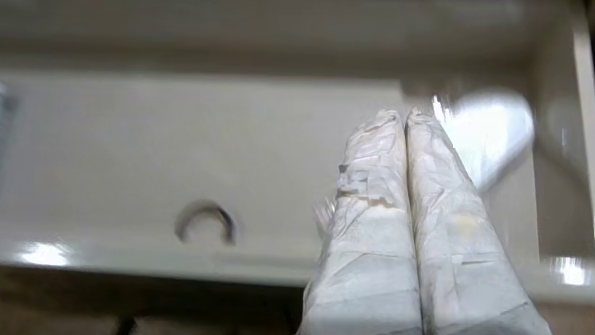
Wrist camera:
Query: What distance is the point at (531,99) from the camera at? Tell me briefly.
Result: Maybe 558 millimeters.
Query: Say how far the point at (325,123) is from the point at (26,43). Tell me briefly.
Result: Best guess: 426 millimeters.
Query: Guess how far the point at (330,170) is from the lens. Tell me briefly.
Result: 581 millimeters.
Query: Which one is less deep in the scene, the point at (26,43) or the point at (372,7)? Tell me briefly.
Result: The point at (372,7), by the look of it.
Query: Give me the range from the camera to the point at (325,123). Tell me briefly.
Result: 603 millimeters.
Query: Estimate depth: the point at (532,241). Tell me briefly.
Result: Approximately 517 millimeters.
